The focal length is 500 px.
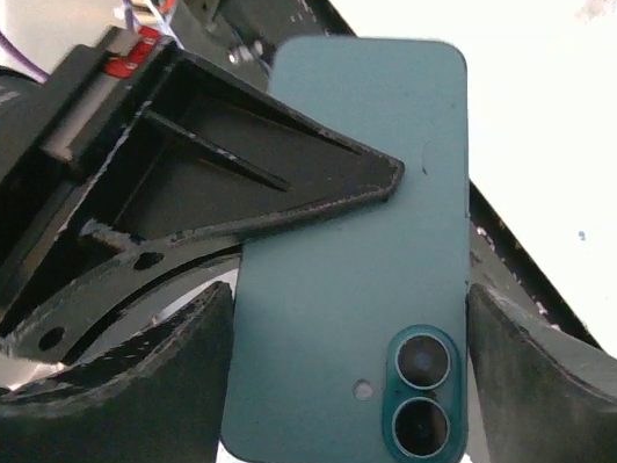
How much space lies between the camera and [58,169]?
14.4 cm

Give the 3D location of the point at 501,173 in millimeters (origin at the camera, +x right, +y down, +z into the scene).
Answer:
(105, -31, 262)

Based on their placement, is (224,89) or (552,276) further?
(552,276)

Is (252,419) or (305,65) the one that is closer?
(252,419)

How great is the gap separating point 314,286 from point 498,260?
0.163 metres

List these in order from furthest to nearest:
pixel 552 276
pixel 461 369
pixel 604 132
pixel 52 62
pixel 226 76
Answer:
pixel 52 62, pixel 552 276, pixel 604 132, pixel 226 76, pixel 461 369

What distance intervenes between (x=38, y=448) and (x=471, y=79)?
253mm

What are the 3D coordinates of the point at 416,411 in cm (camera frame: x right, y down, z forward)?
(2.9, 4.9, 13.2)

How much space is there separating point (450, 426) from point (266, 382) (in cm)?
5.2

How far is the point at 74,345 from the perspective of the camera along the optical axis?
6.05 inches

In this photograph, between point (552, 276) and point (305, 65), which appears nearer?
point (305, 65)

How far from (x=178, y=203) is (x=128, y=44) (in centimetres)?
4.9

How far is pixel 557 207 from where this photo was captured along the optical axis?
0.245m

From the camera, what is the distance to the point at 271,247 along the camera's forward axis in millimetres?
158

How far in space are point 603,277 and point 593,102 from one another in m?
0.087

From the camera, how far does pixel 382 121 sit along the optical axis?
167mm

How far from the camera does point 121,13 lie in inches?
18.44

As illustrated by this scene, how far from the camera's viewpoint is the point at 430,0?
261 mm

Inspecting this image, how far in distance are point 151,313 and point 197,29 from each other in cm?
29.6

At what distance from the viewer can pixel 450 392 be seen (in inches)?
5.26

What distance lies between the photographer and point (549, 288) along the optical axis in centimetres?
26.2

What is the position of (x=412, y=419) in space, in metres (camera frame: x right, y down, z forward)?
(0.028, 0.051, 0.132)

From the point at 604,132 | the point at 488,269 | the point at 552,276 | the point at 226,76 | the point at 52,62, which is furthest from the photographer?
the point at 52,62
